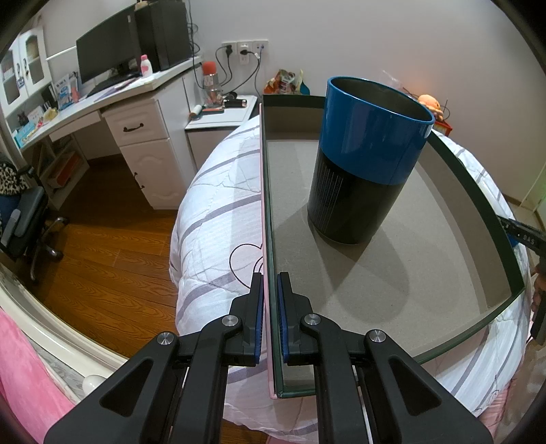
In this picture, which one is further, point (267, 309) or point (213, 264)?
point (213, 264)

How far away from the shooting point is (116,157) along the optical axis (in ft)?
4.842

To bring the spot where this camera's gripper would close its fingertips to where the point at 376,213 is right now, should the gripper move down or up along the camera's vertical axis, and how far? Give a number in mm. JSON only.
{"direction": "up", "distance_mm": 42}

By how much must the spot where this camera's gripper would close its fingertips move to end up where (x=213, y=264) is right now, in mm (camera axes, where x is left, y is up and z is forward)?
(41, 5, 24)

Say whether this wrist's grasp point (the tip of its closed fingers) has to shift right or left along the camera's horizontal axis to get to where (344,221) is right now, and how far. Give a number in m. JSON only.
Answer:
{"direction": "right", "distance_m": 0.054}

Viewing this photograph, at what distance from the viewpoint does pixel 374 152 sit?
92 mm

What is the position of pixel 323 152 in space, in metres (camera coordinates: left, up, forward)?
(-0.034, 0.044, 0.120)

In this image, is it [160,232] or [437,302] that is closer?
[437,302]

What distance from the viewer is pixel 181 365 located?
61 millimetres

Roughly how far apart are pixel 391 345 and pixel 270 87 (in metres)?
1.148

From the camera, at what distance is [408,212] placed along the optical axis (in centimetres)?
18.3

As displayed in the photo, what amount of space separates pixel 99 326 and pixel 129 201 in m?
0.811

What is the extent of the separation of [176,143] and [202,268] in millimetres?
844

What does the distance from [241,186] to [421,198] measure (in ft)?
0.675

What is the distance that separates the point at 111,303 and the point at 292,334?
1109 mm

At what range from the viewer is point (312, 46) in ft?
2.538

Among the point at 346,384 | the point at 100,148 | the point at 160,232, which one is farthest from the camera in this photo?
the point at 100,148

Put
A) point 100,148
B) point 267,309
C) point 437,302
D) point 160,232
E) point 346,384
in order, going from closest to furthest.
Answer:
1. point 346,384
2. point 267,309
3. point 437,302
4. point 160,232
5. point 100,148

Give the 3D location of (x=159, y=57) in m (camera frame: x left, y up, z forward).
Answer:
(0.461, 0.712, 0.598)

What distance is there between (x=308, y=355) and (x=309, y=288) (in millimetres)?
79

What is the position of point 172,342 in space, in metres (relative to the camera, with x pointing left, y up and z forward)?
(0.035, -0.043, 0.063)

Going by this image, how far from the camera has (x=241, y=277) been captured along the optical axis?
147 millimetres

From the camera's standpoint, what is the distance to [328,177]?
12.5 centimetres

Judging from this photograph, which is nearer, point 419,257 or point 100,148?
point 419,257

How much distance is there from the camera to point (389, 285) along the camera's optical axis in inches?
5.50

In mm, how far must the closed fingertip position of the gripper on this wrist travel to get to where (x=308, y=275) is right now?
35

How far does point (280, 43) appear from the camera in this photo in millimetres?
785
